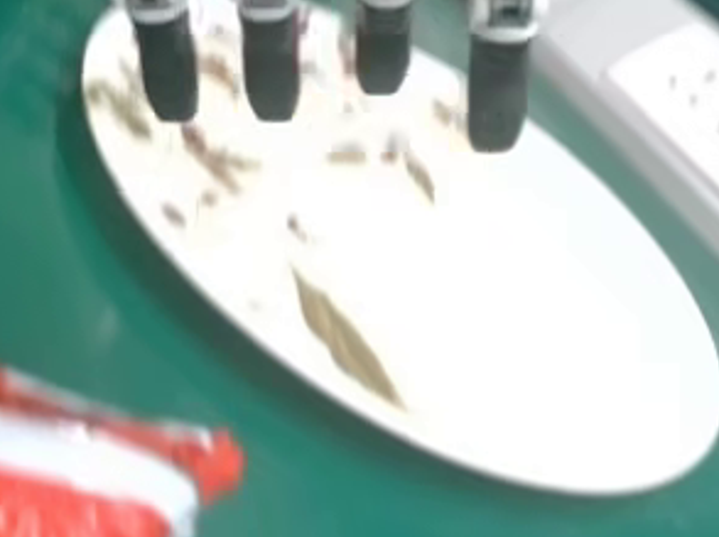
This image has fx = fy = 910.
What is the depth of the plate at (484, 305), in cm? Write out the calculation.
Actual size: about 27.8 cm
Edges: (94, 35), (710, 446)
Apparent size = sqrt((710 - 94)^2 + (446 - 35)^2) = 741 px
Distance from the camera = focal length * actual size / apparent size = 910 * 27.8 / 741 = 34.1 cm
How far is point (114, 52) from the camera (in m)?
0.34
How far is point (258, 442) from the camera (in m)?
0.23
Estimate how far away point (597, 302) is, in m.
0.39
